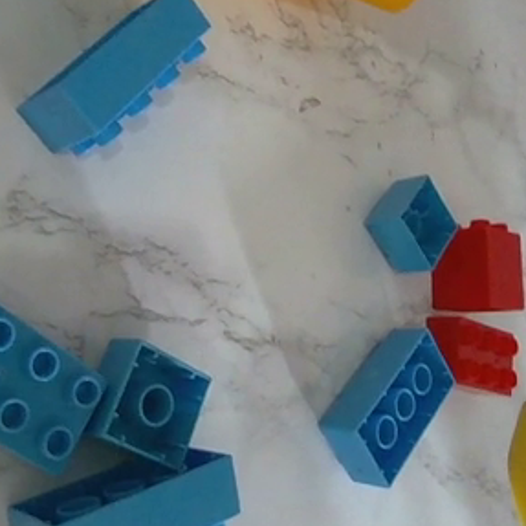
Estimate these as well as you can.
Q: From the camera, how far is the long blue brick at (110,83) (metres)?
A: Approximately 0.220 m.
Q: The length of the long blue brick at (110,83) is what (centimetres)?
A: Probably 6.9 cm.
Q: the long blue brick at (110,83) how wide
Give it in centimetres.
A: Close to 2.5 cm.
